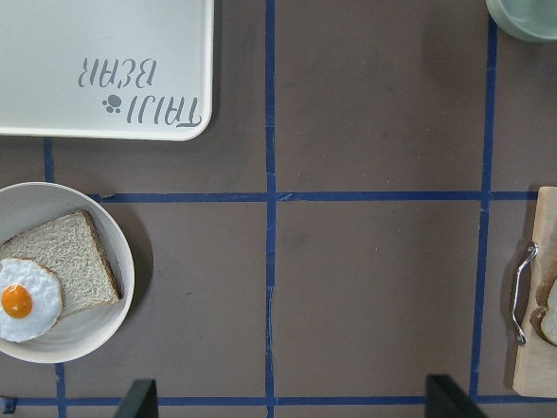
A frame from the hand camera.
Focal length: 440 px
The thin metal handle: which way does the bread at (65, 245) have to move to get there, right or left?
right

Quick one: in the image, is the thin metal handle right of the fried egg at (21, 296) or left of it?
right

